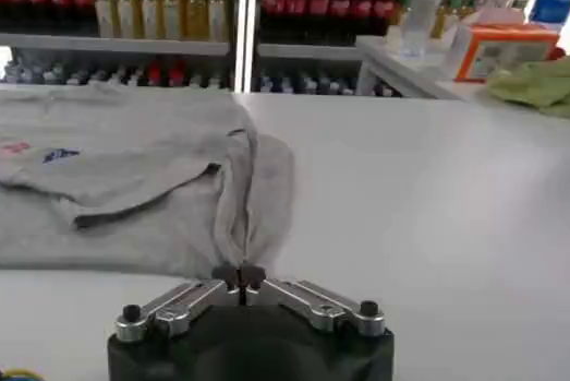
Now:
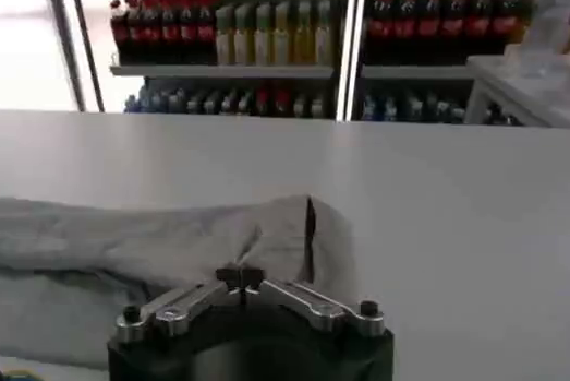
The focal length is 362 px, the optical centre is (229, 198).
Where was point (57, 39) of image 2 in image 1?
out of view
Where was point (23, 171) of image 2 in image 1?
out of view
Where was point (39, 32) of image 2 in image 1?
out of view
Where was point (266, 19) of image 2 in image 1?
out of view
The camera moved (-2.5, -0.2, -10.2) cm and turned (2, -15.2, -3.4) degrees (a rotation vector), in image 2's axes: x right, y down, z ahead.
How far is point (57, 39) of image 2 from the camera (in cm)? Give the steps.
Same point in image 1: out of view, so can't triangulate
Depth ≈ 219.9 cm
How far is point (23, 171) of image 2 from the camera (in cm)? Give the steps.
Same point in image 1: out of view, so can't triangulate
Depth ≈ 51.7 cm
